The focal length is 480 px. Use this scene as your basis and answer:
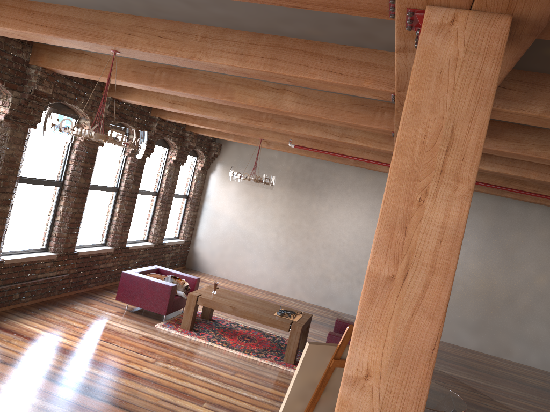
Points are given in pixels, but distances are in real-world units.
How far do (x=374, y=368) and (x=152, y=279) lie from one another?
593cm

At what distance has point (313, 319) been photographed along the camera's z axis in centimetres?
936

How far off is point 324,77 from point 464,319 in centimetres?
843

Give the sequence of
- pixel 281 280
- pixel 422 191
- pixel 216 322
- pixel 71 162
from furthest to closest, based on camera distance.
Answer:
pixel 281 280 → pixel 216 322 → pixel 71 162 → pixel 422 191

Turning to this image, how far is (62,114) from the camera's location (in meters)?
3.50

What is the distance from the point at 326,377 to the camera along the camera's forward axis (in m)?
2.61

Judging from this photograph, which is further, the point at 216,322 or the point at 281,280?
the point at 281,280

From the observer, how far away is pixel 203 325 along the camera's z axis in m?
7.39

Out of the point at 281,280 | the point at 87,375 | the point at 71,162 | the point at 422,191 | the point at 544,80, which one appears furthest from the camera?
the point at 281,280

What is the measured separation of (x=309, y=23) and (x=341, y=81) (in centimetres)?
46

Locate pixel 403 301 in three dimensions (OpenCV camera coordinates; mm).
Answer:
(448, 412, 1663)

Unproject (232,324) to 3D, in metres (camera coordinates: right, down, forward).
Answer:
(-0.70, 2.30, 7.76)

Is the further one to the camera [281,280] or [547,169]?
[281,280]

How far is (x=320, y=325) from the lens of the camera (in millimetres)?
9082

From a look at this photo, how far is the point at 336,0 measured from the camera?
1.95 metres

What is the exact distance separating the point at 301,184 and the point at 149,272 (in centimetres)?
449

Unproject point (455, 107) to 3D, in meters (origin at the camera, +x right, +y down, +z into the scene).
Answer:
(0.63, -0.27, 1.67)

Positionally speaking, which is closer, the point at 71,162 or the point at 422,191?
the point at 422,191

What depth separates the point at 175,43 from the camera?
11.8 feet

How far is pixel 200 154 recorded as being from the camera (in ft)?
36.6

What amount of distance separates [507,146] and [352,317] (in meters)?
6.81

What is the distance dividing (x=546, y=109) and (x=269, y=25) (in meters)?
1.84

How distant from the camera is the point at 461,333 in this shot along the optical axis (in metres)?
9.98
